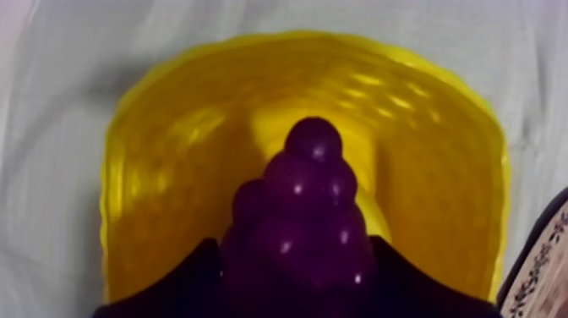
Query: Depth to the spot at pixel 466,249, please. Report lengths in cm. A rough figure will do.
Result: 15 cm
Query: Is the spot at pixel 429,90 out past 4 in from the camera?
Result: Yep
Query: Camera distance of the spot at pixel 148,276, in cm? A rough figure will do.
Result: 18 cm
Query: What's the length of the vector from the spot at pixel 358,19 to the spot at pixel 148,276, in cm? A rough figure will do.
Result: 25 cm
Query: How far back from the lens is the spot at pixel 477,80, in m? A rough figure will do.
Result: 0.25 m
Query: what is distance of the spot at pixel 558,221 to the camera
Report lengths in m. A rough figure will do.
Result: 0.23 m
